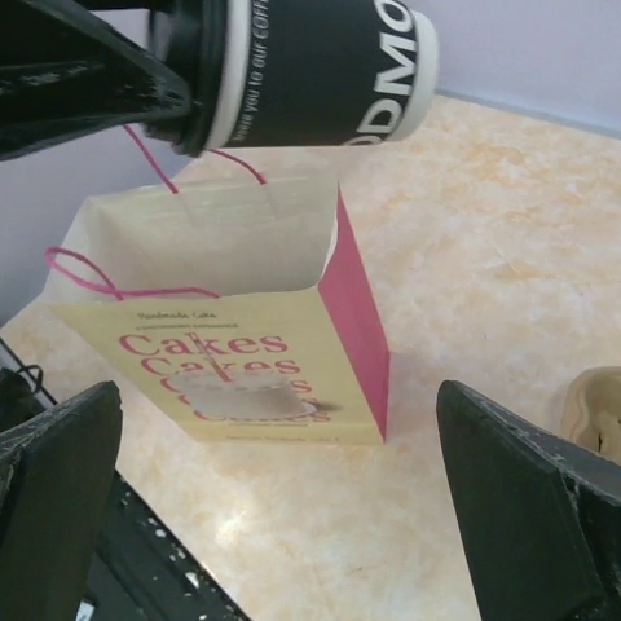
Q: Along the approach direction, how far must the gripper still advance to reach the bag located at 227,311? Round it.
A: Roughly 16 centimetres ahead of the tips.
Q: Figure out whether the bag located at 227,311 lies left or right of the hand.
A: Confirmed: left.
